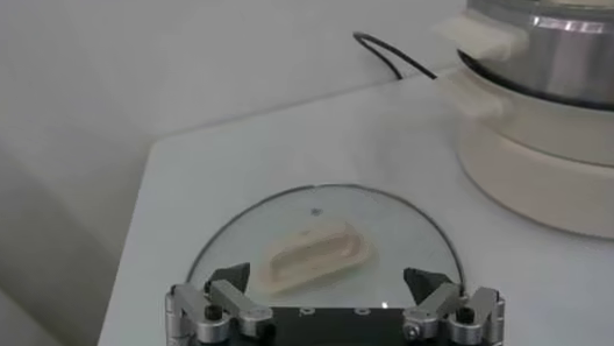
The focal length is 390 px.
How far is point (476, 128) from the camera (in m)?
0.415
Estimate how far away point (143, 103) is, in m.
0.629
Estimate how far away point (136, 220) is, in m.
0.513
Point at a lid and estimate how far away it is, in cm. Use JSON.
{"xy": [371, 237], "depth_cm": 41.1}
